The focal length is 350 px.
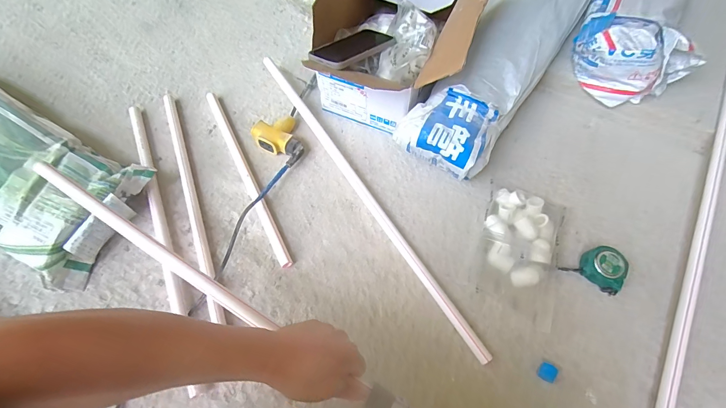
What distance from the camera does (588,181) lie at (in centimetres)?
69.4

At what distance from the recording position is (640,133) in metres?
0.74

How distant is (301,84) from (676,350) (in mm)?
829

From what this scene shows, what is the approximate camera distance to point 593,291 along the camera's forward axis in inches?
23.28

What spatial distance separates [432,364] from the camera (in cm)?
54.3

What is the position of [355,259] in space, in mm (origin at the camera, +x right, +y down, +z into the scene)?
(-13, 99, 628)

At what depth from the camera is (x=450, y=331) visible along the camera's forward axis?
0.56 meters

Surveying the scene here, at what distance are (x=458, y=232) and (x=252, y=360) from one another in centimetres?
41.8

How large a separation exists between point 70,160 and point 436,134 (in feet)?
2.12

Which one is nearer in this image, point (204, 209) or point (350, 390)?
point (350, 390)

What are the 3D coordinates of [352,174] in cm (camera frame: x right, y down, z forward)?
(-2.1, -5.9, 70.5)

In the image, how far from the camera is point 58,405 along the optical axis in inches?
10.53

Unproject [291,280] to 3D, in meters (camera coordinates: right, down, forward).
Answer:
(-0.124, 0.133, 0.612)

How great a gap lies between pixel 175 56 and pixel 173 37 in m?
0.07

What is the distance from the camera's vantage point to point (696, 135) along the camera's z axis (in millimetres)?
718

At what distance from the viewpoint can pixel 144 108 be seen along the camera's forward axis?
2.577ft

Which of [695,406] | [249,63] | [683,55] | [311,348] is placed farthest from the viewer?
[249,63]

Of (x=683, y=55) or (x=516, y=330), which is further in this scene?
(x=683, y=55)

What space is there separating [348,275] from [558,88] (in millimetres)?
619

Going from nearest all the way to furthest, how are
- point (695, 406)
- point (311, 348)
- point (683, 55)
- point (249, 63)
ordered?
point (311, 348) → point (695, 406) → point (683, 55) → point (249, 63)

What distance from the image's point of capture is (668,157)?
71.6 cm

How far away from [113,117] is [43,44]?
33.5 cm

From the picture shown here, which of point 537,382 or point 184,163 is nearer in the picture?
point 537,382
